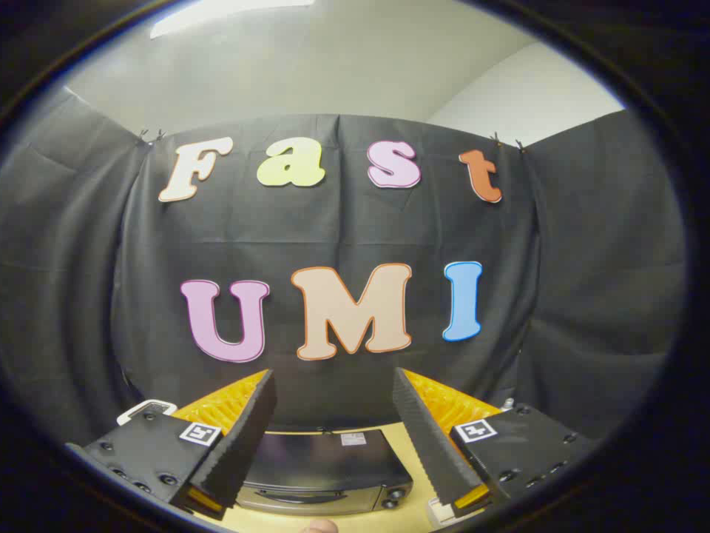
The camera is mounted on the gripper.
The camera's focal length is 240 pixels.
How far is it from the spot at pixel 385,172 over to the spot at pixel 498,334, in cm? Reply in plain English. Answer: The distance of the spot at pixel 385,172 from the spot at pixel 498,334 is about 80.5cm.
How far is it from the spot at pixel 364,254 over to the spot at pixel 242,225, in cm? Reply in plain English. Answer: The distance of the spot at pixel 364,254 from the spot at pixel 242,225 is about 38.2cm.
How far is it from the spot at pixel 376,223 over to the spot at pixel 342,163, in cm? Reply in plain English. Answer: The distance of the spot at pixel 376,223 from the spot at pixel 342,163 is about 27.3cm.
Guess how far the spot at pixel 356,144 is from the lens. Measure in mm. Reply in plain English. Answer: The estimated depth of the spot at pixel 356,144 from the camera is 787mm.
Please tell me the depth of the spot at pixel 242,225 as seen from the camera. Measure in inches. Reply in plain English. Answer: From where the picture was taken, the spot at pixel 242,225 is about 26.3in away.
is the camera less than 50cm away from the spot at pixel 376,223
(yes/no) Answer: no
